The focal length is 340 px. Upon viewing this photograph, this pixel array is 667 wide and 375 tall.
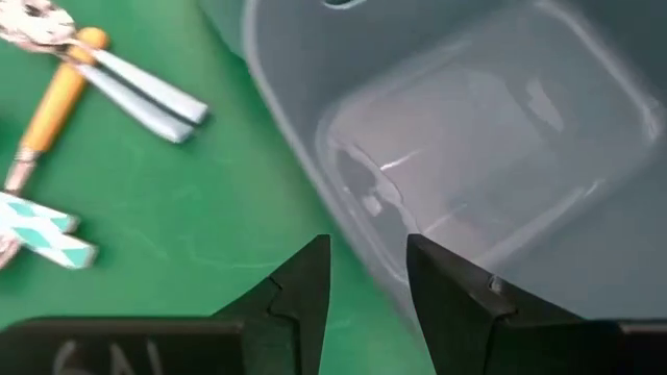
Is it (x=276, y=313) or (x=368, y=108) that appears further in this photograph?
(x=368, y=108)

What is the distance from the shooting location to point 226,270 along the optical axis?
0.21m

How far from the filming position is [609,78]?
24.8cm

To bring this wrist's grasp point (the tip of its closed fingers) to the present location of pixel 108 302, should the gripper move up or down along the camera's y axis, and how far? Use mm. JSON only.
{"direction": "down", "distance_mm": 49}

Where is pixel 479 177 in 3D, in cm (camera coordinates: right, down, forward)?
(9.7, -0.9, 22.8)

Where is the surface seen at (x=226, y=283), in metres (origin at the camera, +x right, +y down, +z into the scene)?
(-0.068, 0.057, 0.208)

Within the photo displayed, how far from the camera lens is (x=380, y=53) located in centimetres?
21.6

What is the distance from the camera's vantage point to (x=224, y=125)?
9.12 inches

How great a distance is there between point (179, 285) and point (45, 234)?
8.3cm

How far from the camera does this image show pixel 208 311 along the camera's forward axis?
20.4 cm

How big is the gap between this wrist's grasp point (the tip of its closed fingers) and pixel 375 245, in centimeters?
10.8

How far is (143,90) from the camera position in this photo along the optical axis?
22.6 centimetres

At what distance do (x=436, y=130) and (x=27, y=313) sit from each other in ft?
0.92

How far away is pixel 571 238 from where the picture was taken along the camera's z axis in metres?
0.21

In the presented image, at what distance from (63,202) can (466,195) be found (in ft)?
0.86

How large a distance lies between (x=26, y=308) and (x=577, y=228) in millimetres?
342

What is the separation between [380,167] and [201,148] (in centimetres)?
12.1

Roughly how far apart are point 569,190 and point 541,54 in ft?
0.34

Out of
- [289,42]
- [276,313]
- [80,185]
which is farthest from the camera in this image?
[80,185]

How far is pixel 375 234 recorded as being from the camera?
0.710 ft

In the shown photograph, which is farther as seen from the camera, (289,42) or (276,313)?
(289,42)

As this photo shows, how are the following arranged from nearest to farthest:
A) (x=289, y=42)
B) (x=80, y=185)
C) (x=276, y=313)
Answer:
(x=276, y=313) < (x=289, y=42) < (x=80, y=185)

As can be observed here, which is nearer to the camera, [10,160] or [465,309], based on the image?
[465,309]

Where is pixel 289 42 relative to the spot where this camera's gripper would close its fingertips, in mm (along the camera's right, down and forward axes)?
(-32, -86, 43)

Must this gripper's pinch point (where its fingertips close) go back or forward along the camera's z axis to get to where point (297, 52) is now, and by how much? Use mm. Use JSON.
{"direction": "forward", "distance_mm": 53}

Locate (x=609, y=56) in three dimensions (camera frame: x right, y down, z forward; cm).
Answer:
(20.1, -10.0, 24.7)

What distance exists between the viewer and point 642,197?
21.0cm
